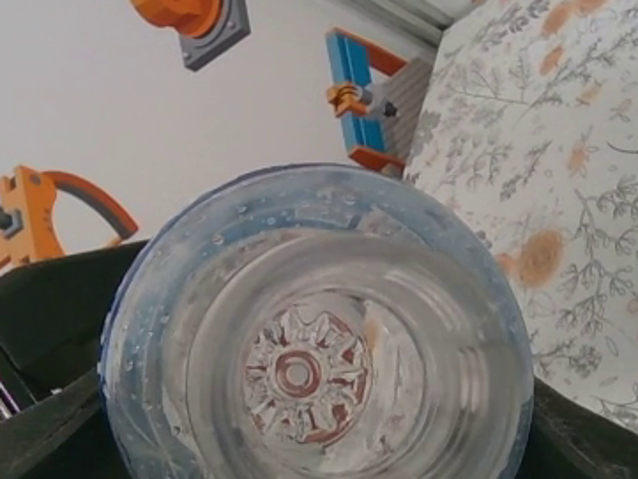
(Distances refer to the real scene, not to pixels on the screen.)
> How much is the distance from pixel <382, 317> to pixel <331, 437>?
1.9cm
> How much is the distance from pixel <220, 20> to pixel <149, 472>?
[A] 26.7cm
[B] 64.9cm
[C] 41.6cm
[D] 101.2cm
B
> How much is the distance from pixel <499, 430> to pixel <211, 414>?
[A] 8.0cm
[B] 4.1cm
B
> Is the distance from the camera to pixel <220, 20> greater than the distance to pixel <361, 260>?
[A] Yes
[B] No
A
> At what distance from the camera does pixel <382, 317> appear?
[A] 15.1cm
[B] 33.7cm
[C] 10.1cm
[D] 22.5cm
C
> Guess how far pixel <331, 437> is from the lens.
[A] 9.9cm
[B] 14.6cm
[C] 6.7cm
A
